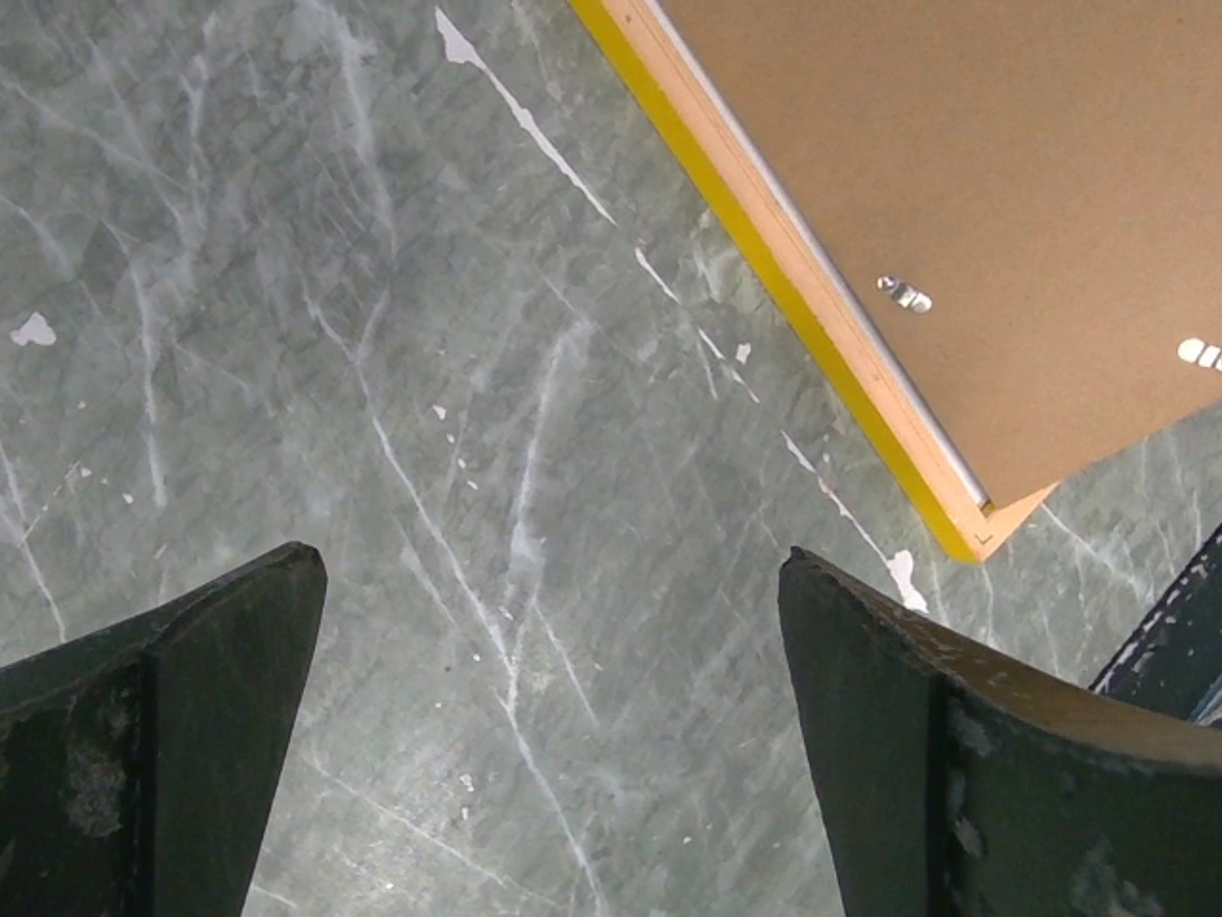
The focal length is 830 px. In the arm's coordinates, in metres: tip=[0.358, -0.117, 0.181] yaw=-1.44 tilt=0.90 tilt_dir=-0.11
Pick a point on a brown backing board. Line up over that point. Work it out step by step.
Brown backing board: at (1102, 167)
Spot straight below the gripper: (440, 500)
Offset right in the picture ≈ 0.220 m
Offset up in the picture ≈ 0.120 m
Picture right, in the arm's axes = (cos(yaw), sin(yaw)) = (cos(-1.44), sin(-1.44)) = (0.130, -0.991)
Picture up, in the arm's axes = (-sin(yaw), cos(yaw)) = (0.991, 0.130)
Move = offset right * picture right + offset up * picture up = 0.220 * (0.130, -0.991) + 0.120 * (0.991, 0.130) = (0.148, -0.202) m
Goal = tip + move = (0.358, -0.117) + (0.148, -0.202) = (0.506, -0.319) m
Distance to move = sqrt(0.148^2 + (-0.202)^2) = 0.250 m
Lined up to begin with (within 0.02 m)? 0.250 >= 0.02, so no
